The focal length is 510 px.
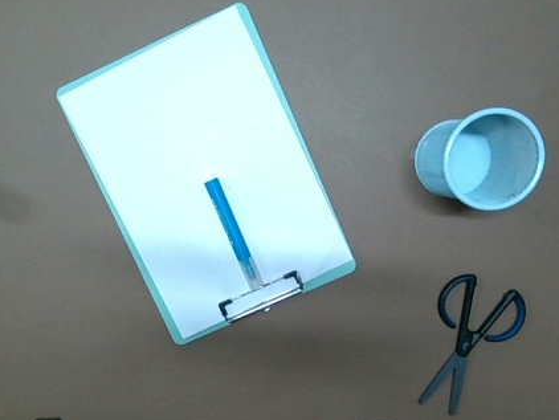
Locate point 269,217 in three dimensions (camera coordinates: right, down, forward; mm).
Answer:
(-11, 9, 562)

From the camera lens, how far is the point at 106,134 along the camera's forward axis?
552 millimetres

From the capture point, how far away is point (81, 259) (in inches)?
22.10

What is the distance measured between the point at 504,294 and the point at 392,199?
0.17 m

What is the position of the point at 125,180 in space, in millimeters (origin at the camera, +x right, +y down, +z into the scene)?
(-169, -32, 555)

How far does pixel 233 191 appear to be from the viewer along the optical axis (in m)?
0.56

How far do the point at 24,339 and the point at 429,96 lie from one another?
1.728 feet

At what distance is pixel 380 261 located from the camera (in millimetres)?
571

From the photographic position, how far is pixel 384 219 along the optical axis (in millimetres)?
568

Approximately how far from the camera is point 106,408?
574 mm

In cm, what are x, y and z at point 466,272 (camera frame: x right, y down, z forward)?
(20.7, 6.9, 57.4)

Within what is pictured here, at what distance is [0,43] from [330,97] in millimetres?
357

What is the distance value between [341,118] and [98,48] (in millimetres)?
268

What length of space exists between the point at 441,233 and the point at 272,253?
0.613ft

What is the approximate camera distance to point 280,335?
0.57 m

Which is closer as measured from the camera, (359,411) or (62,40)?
(62,40)

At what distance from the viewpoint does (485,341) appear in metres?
0.58

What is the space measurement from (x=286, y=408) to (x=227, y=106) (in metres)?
0.35

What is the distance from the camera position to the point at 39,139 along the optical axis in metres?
0.55
